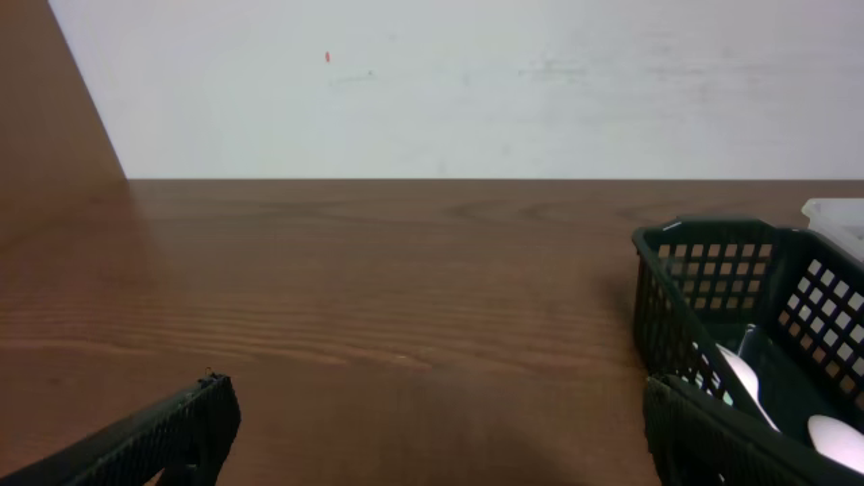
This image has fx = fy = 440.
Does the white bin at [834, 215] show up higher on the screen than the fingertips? yes
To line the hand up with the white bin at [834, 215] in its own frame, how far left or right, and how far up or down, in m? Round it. right by 0.31 metres and down by 0.05 metres
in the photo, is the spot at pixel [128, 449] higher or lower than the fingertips lower
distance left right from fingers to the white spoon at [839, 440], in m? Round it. right by 0.23 metres
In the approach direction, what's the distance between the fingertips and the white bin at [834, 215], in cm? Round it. 24 centimetres
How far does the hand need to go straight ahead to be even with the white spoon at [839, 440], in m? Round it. 0.10 metres
